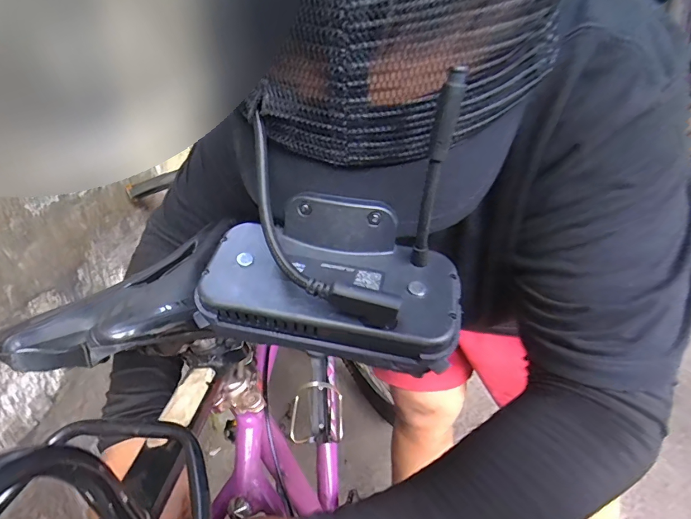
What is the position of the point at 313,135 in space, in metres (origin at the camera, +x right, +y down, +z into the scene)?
(-0.013, -0.050, 0.164)

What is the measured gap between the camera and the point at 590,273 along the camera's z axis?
10.68 inches

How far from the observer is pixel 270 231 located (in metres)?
0.159

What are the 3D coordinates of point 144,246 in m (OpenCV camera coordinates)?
(-0.221, -0.014, 0.435)

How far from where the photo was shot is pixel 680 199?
26.9 centimetres

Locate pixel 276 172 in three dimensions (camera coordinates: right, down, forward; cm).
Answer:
(-3.2, -4.0, 18.5)

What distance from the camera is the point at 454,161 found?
173 millimetres

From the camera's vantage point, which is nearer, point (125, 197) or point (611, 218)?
point (611, 218)

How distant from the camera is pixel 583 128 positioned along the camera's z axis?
0.252 meters

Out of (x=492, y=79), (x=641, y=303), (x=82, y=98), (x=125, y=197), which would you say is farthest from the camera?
(x=125, y=197)

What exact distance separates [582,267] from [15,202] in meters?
0.568

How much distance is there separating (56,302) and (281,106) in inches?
19.89

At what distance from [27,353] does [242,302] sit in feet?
0.440

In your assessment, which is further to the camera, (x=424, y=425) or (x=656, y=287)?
(x=424, y=425)

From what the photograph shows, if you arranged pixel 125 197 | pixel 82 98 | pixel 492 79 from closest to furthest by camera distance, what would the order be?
pixel 492 79 → pixel 82 98 → pixel 125 197

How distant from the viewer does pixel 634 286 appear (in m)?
0.264

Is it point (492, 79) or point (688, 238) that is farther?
point (688, 238)

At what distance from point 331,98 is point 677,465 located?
1.466 metres

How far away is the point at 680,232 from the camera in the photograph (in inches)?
10.54

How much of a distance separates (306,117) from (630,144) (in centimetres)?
20.4

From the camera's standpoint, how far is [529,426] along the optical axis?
0.276 metres

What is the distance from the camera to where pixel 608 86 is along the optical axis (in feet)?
0.805

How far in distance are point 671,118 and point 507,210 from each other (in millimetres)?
102
